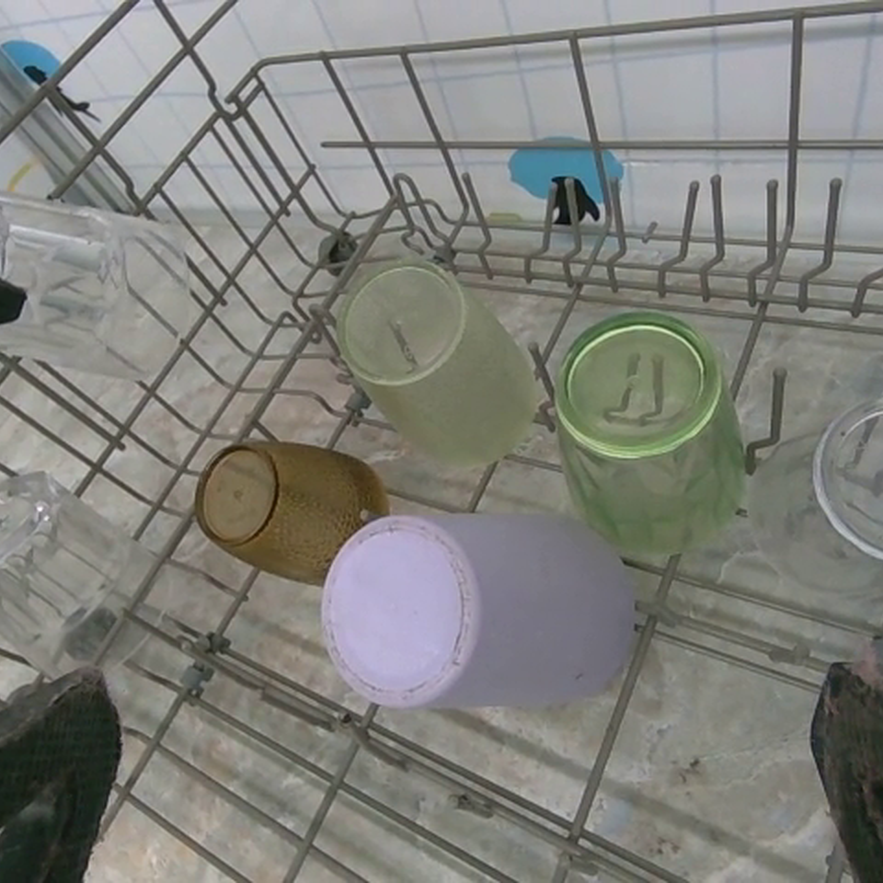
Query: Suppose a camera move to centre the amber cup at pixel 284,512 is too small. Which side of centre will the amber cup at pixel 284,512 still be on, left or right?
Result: Left.
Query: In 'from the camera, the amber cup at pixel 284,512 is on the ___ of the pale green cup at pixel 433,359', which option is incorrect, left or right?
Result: Right.
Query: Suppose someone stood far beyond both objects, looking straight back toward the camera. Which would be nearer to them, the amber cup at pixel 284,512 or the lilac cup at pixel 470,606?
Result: The amber cup.
